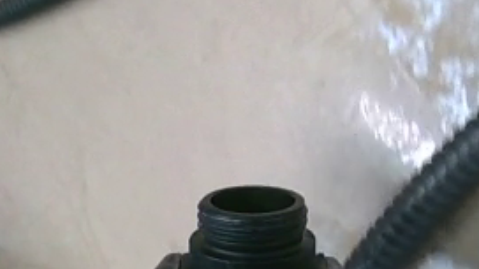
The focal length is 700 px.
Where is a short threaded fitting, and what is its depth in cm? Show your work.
Pixel: (250, 220)
Opposite edges: (199, 223), (305, 223)
Apparent span = 305 - 199 = 106 px
Physical span ≈ 1.9 cm
Depth = focal length * physical span / apparent span = 700 * 1.9 / 106 = 12.5 cm
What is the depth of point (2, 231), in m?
0.346
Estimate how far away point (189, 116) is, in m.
0.251
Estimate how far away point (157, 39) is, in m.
0.260
